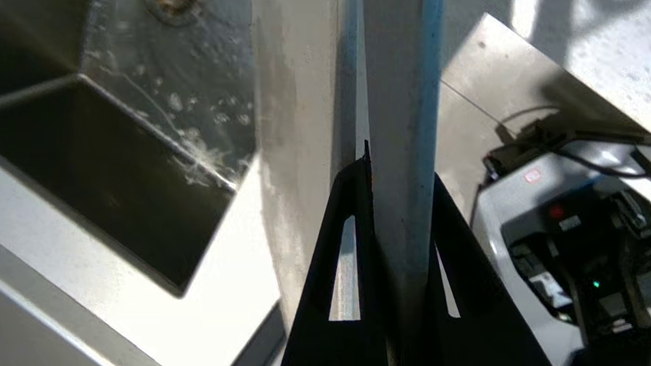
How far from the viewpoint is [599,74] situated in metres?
0.284

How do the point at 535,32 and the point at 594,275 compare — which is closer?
the point at 535,32

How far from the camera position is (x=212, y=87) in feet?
2.256

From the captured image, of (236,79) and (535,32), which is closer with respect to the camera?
(535,32)

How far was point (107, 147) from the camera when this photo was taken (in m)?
0.681

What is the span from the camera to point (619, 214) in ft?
2.832

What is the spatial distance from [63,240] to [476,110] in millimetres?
975

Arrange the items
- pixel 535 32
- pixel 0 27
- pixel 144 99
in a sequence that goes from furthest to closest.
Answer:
pixel 144 99 > pixel 0 27 > pixel 535 32

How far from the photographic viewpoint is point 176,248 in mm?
633

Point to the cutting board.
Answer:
[399, 73]

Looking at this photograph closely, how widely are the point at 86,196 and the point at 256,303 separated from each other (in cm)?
28.1

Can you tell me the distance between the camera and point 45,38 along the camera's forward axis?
629 millimetres

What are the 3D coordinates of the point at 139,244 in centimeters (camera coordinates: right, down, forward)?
(-24.2, 8.0, 61.5)

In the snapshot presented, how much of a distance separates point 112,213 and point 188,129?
18.3 centimetres

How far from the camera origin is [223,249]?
51.0 centimetres

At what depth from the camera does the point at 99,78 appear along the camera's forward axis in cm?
74.5

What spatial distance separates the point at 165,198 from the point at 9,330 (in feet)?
0.880

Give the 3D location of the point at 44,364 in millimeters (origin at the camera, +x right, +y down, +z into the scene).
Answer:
(-375, 242, 627)
